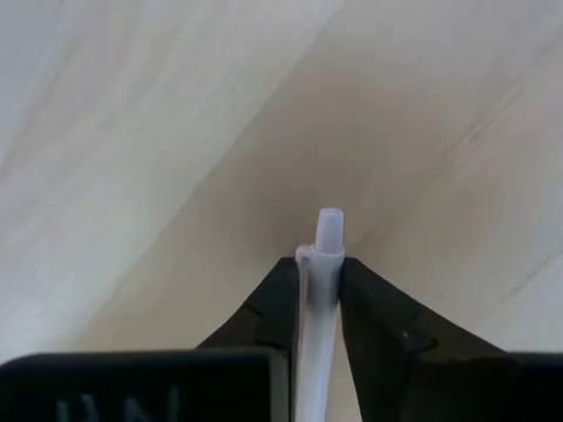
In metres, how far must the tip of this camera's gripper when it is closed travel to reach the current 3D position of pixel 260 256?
0.022

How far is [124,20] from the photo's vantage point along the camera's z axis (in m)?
0.103

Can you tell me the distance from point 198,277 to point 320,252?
0.137 feet

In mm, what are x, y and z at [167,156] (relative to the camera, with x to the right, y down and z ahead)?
(-34, -16, 113)

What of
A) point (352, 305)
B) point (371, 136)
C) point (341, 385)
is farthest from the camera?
point (341, 385)

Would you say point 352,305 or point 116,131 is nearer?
point 352,305

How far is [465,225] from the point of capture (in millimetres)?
115

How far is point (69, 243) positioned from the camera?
12.2 centimetres

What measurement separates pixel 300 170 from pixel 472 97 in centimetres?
5.2

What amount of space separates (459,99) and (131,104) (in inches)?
3.64

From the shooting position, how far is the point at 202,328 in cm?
12.9

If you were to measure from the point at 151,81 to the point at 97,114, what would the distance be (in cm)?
1.9

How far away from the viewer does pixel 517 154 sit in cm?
10.8

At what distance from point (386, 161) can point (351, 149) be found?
0.011m

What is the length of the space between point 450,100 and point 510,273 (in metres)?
0.059

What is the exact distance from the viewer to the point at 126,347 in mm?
133

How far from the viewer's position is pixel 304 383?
0.129 metres

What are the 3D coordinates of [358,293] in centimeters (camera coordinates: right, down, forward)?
(1.7, 1.8, 8.3)

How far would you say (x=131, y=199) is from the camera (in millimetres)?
117

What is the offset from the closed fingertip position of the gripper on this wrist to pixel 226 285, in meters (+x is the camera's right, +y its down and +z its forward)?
(-0.029, 0.004, 0.015)

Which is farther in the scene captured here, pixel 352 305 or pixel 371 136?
pixel 371 136

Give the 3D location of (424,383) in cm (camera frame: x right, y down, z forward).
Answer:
(2.0, 2.4, 5.3)

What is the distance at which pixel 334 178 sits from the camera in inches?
4.44

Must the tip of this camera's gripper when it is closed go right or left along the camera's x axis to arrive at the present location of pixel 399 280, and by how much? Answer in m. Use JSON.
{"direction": "right", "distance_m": 0.027}

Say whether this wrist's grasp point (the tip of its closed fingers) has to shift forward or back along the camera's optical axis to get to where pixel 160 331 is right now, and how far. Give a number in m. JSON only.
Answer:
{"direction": "forward", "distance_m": 0.021}

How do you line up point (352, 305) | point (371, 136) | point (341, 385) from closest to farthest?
point (352, 305), point (371, 136), point (341, 385)
